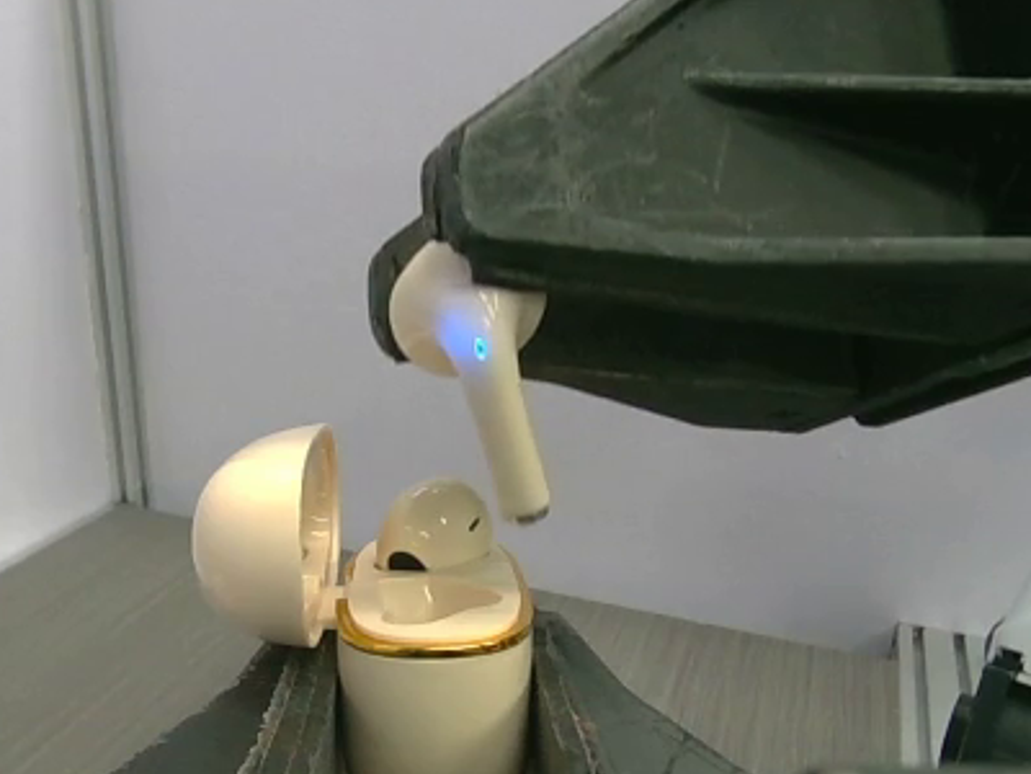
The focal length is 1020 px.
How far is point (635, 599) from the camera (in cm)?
86.2
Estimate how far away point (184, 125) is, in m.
0.863
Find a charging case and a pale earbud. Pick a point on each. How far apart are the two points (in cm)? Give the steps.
Charging case: pixel (431, 643), depth ≈ 10.7 cm
Pale earbud: pixel (436, 527), depth ≈ 12.3 cm
Offset across the image ≈ 1.2 cm
Depth offset = 12.3 − 10.7 = 1.6 cm
Straight-line distance = √(offset across the image² + depth offset²) = √(1.2² + 1.6²) = 2.0 cm
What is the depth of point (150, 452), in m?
0.999
